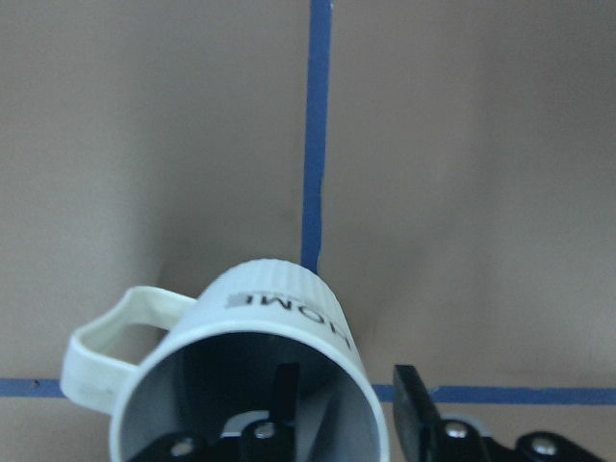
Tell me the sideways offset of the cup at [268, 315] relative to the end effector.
left 0.027 m
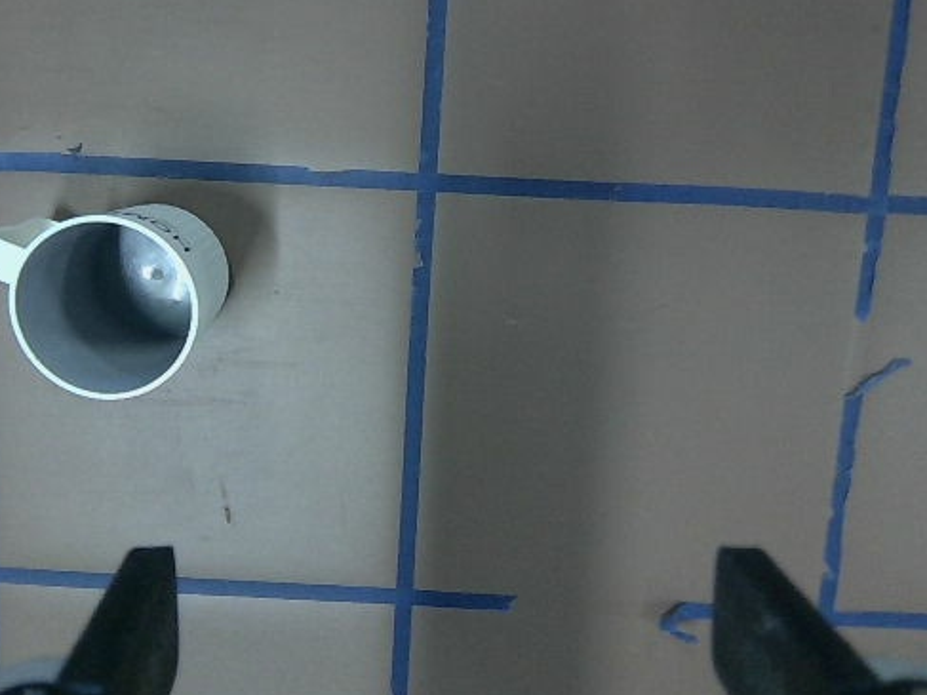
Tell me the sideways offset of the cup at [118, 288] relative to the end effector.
left 0.153 m
